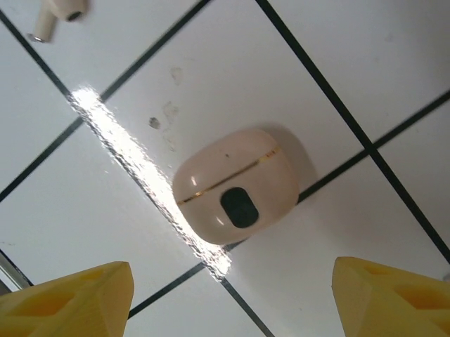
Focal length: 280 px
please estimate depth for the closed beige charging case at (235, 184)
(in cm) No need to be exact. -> Approximately 12 centimetres.
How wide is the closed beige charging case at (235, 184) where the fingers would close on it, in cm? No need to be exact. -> Approximately 5 centimetres.
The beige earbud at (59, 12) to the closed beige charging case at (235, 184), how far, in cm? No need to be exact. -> Approximately 12 centimetres.
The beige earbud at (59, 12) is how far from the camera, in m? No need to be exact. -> Approximately 0.13 metres.
